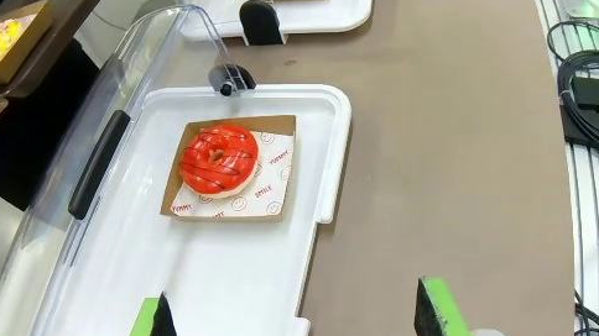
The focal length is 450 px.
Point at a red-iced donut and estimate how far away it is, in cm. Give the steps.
Position in the image: (218, 161)
Endpoints: (183, 151), (254, 169)
Size in the image = √((254 − 183)² + (169 − 151)²) = 73 px
True size ≈ 8.7 cm
Depth = focal length × true size / size in the image = 450 × 8.7 / 73 = 53.6 cm
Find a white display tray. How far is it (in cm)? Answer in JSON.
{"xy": [232, 277], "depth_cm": 45.0}
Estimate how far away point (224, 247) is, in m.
0.472
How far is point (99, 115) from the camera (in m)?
0.381
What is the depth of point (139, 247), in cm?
49.8
